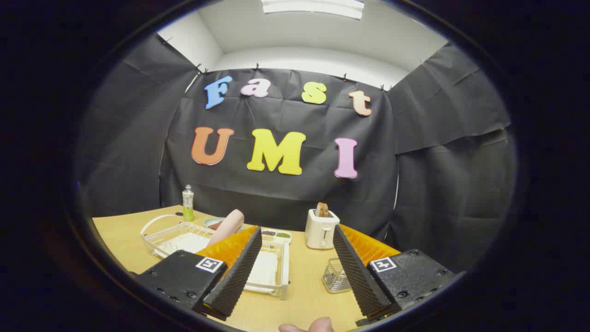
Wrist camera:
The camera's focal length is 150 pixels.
- spatial distance the white toaster at (321, 230) to the small compartment tray at (275, 235) (inches): 9.3
- depth to the white toaster at (321, 230) (inches): 21.2
- the green bottle at (188, 203) depth from viewpoint (inches): 22.5
- Distance (the green bottle at (188, 203), point (349, 114)) (inches): 47.9
- depth at the small compartment tray at (275, 235) (inches): 25.0
